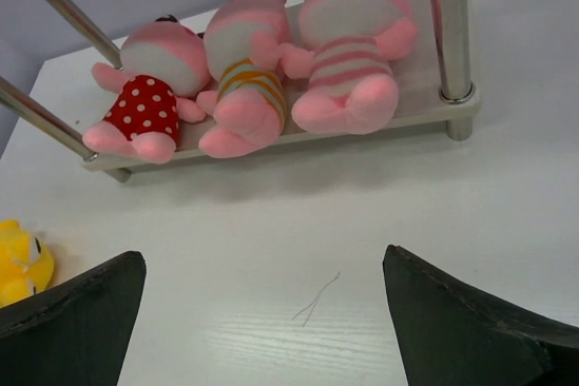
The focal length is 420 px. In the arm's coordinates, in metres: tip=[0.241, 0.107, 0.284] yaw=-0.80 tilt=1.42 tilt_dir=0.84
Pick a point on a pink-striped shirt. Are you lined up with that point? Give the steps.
Pink-striped shirt: pixel (344, 61)
Where the gripper would land, going straight down: (400, 368)
Offset right in the picture ≈ 0.012 m (measured parallel to the ground, though from here the point appears left of the landing spot)
Offset up in the picture ≈ 0.229 m
Picture right, in the arm's axes = (cos(yaw), sin(yaw)) = (cos(-0.80), sin(-0.80)) = (0.697, -0.717)
Picture up, in the arm's axes = (-sin(yaw), cos(yaw)) = (0.717, 0.697)
Move = offset right · picture right + offset up · picture up = 0.012 · (0.697, -0.717) + 0.229 · (0.717, 0.697) = (0.173, 0.151) m
New position = tip + move = (0.241, 0.107) + (0.173, 0.151) = (0.414, 0.258) m
Length of the move = √(0.173² + 0.151²) = 0.230 m
Lined up (within 0.02 m)? 0.230 ≥ 0.02, so no
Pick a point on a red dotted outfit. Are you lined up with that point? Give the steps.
Red dotted outfit: pixel (145, 107)
Where the gripper would land, going straight down: (400, 368)
Offset right in the picture ≈ -0.211 m
Offset up in the picture ≈ 0.265 m
Picture right, in the arm's axes = (cos(yaw), sin(yaw)) = (cos(-0.80), sin(-0.80)) = (0.697, -0.717)
Picture up, in the arm's axes = (-sin(yaw), cos(yaw)) = (0.717, 0.697)
Move = offset right · picture right + offset up · picture up = -0.211 · (0.697, -0.717) + 0.265 · (0.717, 0.697) = (0.043, 0.336) m
New position = tip + move = (0.241, 0.107) + (0.043, 0.336) = (0.284, 0.443) m
Length of the move = √(0.043² + 0.336²) = 0.339 m
Lined up (within 0.02 m)? 0.339 ≥ 0.02, so no
